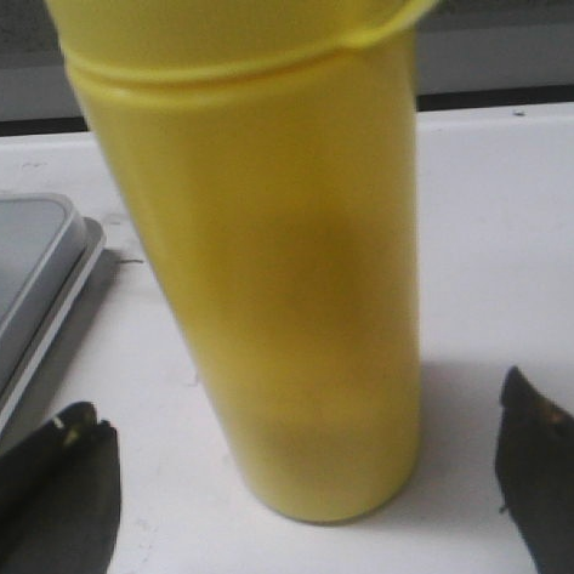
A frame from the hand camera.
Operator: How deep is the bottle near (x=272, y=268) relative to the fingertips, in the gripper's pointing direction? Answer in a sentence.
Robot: In the pointing direction, the distance still to close between the jaws and the bottle near (x=272, y=268) is 7mm.
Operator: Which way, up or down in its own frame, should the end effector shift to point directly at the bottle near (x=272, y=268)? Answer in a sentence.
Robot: In the gripper's frame, the vertical direction toward the bottle near (x=272, y=268) is up.
